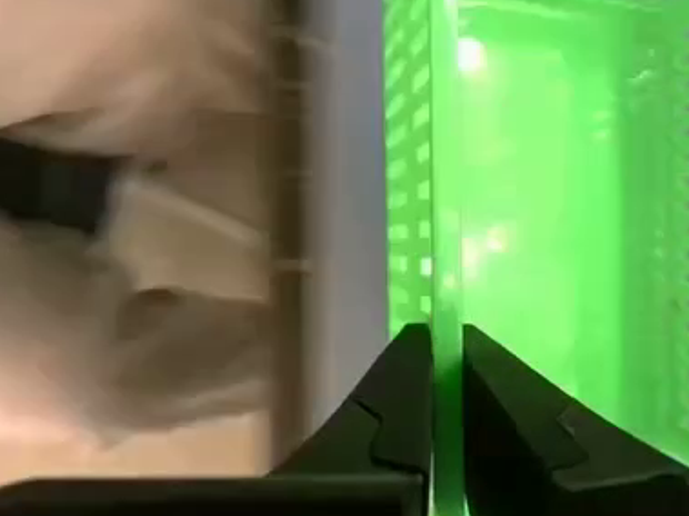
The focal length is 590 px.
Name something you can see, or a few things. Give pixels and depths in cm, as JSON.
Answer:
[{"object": "green basket", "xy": [639, 206], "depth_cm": 17.4}]

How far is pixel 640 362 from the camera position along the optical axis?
173mm

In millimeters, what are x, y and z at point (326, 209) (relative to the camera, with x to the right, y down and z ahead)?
(-5, -15, 186)

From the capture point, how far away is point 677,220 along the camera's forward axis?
172 millimetres

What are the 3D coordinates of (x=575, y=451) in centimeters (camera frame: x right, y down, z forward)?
(2.4, 2.1, 6.1)

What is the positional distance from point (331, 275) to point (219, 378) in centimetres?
5.1

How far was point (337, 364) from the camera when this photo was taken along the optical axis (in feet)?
0.614

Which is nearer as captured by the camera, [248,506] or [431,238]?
[248,506]

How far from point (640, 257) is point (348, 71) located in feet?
0.349

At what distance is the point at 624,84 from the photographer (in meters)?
0.174

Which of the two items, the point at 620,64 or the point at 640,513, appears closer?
the point at 640,513

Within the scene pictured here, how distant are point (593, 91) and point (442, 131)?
10.1 cm

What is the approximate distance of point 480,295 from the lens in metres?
0.166

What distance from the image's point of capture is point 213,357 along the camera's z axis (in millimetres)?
197

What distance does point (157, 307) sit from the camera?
0.200 metres

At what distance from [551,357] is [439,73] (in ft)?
0.339

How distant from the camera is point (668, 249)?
174 millimetres
